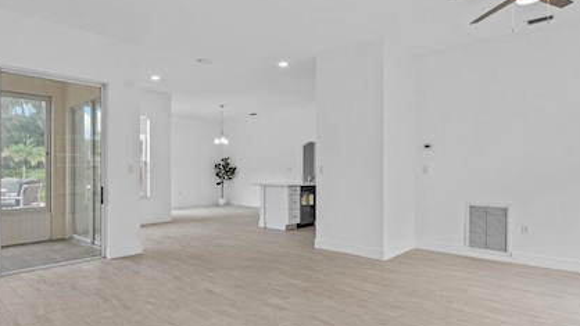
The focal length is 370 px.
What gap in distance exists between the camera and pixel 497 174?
525 cm

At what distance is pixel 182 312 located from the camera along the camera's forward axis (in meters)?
3.01

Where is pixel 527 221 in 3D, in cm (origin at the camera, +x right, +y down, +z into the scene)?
(298, 75, 501)

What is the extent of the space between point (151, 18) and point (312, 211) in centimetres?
526

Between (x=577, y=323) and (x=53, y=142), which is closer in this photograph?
(x=577, y=323)

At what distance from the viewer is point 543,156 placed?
16.2 ft

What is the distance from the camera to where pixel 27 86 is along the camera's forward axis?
440 cm

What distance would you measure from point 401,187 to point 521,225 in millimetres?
1495

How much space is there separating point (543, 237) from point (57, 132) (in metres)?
6.48

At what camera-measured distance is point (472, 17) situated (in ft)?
15.0

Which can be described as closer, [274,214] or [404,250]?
[404,250]

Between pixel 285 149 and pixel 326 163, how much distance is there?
5.85 metres

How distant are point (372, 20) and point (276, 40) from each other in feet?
4.29

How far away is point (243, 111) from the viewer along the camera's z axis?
11401 mm

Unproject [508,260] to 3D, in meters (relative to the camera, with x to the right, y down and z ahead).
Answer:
(2.80, 1.27, 5.09)

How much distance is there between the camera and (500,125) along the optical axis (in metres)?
5.24

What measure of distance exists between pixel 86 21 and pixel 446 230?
5509mm

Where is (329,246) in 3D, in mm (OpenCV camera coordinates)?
(561, 1231, 5542)

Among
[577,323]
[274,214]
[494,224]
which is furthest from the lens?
[274,214]

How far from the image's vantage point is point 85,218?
507 cm

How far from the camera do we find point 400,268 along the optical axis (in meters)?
4.64

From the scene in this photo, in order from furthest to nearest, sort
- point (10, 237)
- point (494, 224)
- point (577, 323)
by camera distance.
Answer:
point (494, 224) > point (10, 237) > point (577, 323)

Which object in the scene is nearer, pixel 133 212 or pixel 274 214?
pixel 133 212
